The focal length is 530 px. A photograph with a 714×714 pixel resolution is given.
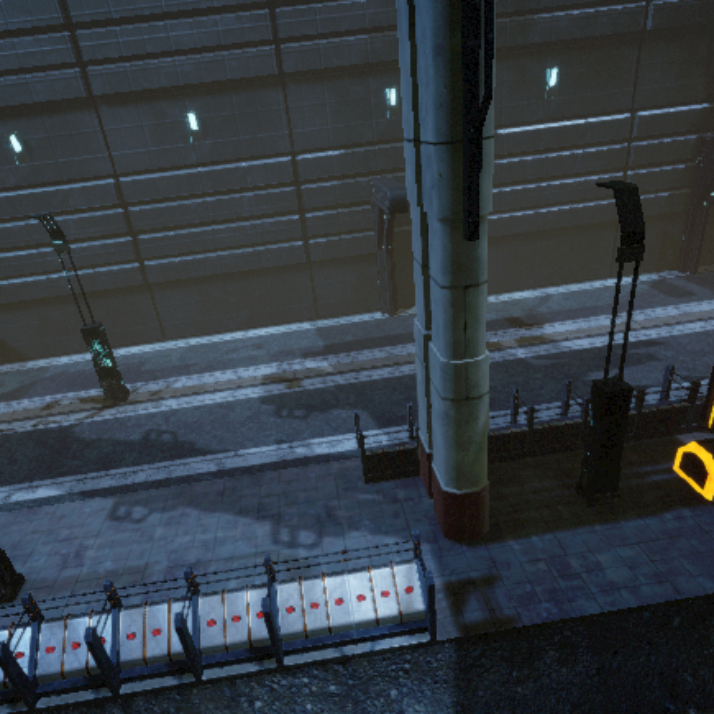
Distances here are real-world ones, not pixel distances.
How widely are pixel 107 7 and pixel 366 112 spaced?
26.9 ft

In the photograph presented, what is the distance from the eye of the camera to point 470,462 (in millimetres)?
8533

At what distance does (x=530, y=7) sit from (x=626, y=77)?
4245 millimetres

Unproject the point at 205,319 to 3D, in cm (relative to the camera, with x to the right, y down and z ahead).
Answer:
(-584, -138, 2041)

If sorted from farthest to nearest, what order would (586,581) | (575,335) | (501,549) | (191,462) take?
(575,335), (191,462), (501,549), (586,581)

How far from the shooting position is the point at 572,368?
15.0 metres

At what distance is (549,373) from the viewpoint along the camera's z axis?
586 inches

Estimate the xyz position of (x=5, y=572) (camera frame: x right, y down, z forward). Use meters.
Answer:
(-6.26, 3.86, 9.02)

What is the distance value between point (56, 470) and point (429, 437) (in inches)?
374

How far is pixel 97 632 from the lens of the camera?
7.58 meters

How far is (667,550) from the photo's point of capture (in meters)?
8.70

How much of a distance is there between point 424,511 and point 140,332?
14.6 m

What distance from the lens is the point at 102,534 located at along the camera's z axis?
10.5 meters

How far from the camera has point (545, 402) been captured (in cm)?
1345

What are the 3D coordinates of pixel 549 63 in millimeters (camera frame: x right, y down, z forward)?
(6409, -9714, 18456)

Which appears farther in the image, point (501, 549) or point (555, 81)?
point (555, 81)

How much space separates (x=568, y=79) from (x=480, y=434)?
15.7 metres

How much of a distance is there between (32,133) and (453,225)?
1651 centimetres

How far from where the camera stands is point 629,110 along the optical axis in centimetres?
1957

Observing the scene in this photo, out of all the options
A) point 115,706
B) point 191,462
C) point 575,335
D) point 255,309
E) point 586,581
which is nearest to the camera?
point 115,706

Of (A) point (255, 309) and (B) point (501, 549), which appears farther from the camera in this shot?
(A) point (255, 309)

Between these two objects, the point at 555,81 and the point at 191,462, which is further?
the point at 555,81

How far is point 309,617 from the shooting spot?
25.1 ft
